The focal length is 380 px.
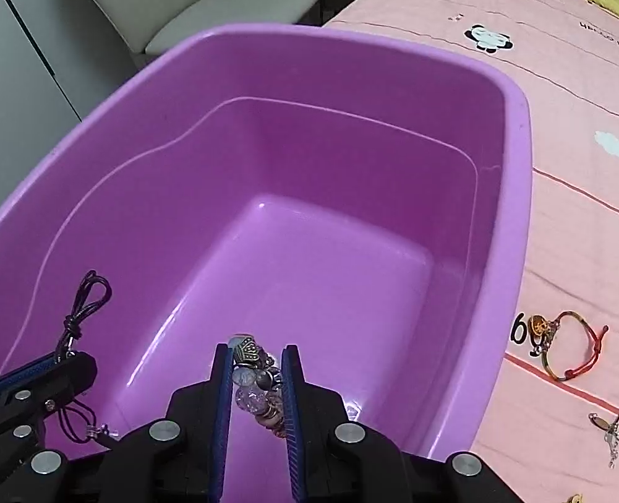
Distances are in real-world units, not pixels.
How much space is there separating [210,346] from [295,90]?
0.22 metres

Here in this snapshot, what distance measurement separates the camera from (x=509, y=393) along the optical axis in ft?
0.86

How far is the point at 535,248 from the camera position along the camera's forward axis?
1.088ft

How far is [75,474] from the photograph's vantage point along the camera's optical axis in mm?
58

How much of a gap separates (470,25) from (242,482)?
81.1 cm

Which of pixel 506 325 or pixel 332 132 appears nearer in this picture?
pixel 506 325

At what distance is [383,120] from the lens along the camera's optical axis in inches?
10.47

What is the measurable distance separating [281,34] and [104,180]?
16.4 cm

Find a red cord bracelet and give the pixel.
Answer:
(569, 345)

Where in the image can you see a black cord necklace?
(83, 311)

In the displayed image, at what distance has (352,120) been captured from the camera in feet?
0.92

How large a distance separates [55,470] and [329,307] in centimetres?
27.5

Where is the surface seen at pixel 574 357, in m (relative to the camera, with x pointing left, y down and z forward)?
(-0.240, 0.087, 0.269)

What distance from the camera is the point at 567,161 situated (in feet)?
1.30

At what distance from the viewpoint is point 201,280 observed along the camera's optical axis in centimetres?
34.3

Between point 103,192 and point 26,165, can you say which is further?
point 26,165

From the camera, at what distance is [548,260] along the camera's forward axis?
12.75 inches

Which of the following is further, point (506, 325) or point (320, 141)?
point (320, 141)

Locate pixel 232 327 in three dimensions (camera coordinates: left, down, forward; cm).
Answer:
(6.5, 6.5, 31.5)

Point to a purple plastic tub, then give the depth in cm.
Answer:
[510, 234], 13.2 cm
